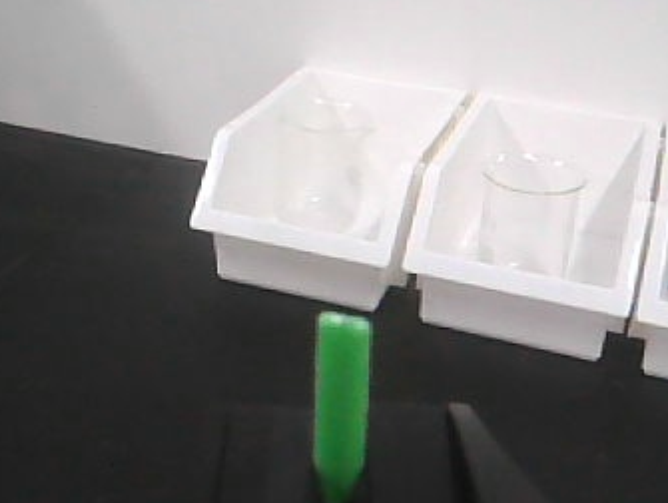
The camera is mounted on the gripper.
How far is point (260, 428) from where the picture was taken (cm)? Approximately 11.5 centimetres
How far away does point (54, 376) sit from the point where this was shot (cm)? Approximately 64.0 centimetres
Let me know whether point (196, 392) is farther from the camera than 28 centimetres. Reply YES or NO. YES
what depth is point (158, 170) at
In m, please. Approximately 0.933 metres
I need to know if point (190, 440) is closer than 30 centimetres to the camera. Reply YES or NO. NO
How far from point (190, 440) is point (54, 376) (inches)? Approximately 4.4 inches
